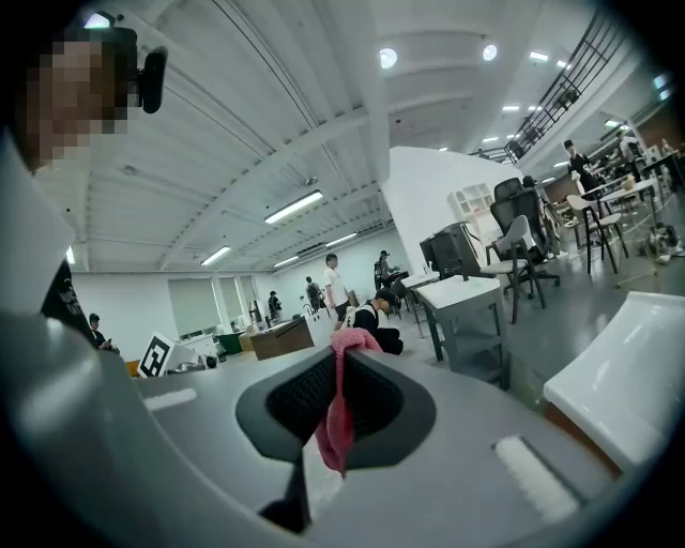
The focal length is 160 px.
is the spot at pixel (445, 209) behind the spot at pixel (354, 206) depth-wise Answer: No
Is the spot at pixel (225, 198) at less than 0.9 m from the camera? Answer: No
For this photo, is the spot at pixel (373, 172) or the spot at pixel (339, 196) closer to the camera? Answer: spot at pixel (373, 172)
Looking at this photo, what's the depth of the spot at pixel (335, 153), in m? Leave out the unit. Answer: 2.10
